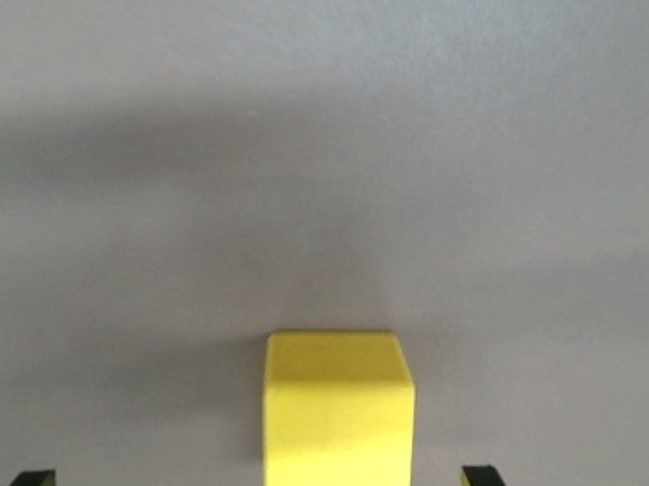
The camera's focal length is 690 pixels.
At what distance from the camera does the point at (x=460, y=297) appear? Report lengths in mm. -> Its depth is about 272 mm.
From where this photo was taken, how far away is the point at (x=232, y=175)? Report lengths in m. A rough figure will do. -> I'd say 0.26 m.
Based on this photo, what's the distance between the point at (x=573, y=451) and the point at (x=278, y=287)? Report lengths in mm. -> About 143 mm apart.
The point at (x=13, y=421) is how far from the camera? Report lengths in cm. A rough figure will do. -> Depth: 28 cm.
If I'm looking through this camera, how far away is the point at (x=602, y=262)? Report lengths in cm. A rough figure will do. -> Maybe 27 cm.
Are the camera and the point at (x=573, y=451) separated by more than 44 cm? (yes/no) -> no
